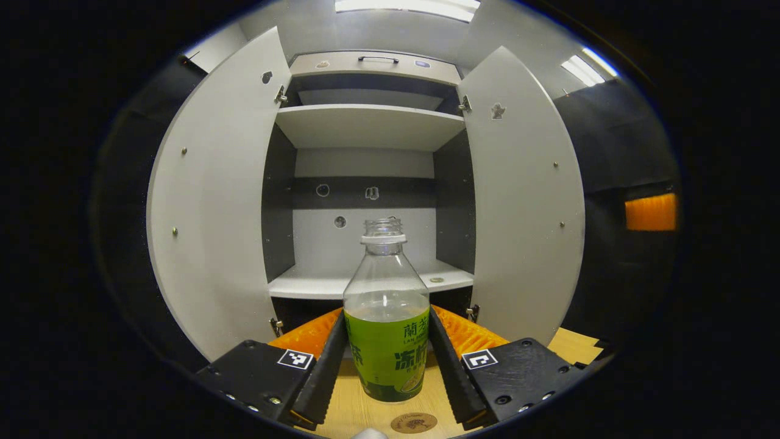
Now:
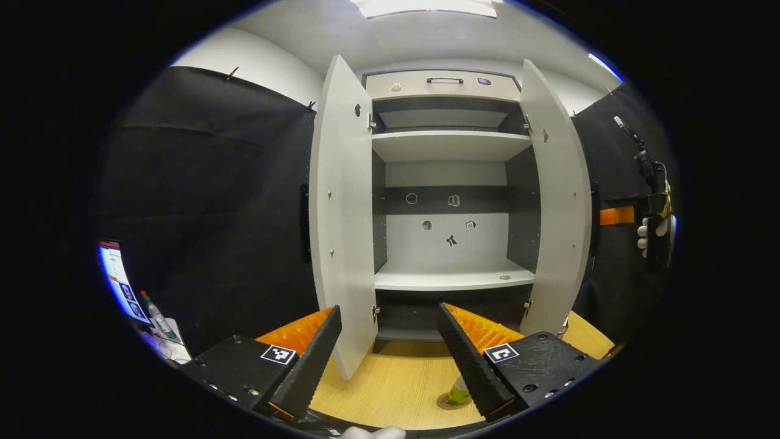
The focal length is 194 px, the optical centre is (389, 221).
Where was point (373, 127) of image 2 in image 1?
[282, 100]
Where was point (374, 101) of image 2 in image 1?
[294, 77]
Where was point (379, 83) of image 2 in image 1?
[307, 61]
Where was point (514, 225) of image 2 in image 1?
[442, 221]
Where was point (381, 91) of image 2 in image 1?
[305, 68]
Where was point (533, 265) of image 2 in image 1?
[470, 265]
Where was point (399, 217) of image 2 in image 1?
[308, 212]
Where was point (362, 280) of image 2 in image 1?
[246, 284]
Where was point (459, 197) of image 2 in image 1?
[378, 189]
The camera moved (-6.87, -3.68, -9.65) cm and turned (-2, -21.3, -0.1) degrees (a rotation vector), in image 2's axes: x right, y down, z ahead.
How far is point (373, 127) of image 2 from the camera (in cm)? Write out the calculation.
Same point in image 1: (282, 100)
Lens distortion: too large to triangulate
Depth ≈ 48.0 cm
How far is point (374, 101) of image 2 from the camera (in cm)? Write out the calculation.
Same point in image 1: (294, 77)
Lens distortion: too large to triangulate
Depth ≈ 48.9 cm
